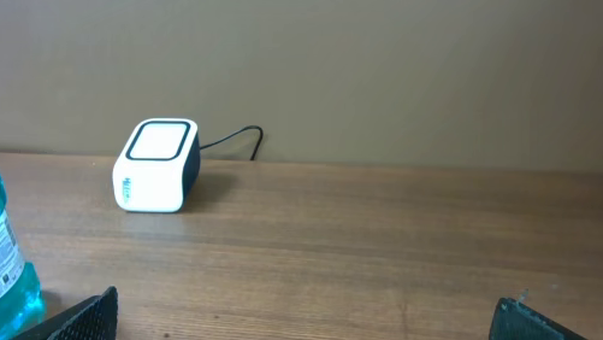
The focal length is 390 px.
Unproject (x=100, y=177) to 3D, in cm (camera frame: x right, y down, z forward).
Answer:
(-30.6, 1.2, 59.4)

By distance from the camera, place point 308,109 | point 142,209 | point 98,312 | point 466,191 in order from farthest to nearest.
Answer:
1. point 308,109
2. point 466,191
3. point 142,209
4. point 98,312

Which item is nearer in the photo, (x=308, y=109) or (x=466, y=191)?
(x=466, y=191)

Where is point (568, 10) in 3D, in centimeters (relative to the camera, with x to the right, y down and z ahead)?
(35.4, -21.1, 51.1)

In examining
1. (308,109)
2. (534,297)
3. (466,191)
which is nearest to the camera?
(534,297)

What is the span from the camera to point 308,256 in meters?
0.418

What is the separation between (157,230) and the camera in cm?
46.3

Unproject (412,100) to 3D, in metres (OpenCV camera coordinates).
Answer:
(0.166, -0.104, 0.585)

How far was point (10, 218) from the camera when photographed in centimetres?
48.7

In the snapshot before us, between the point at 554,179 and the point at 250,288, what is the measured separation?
0.489 meters

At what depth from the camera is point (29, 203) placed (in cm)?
52.2

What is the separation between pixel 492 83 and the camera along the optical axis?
0.563 metres

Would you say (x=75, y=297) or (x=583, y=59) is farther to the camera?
(x=583, y=59)

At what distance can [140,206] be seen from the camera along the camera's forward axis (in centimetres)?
49.5

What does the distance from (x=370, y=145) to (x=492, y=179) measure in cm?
19.0

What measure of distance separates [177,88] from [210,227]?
0.260 metres

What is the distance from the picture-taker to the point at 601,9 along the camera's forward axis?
507 millimetres

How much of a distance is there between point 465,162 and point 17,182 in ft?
2.251

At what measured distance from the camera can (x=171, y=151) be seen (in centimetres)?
50.4

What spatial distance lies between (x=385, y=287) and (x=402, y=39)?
350 millimetres

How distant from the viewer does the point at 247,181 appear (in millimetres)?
578

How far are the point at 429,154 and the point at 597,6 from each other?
0.948ft

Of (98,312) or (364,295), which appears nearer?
(98,312)
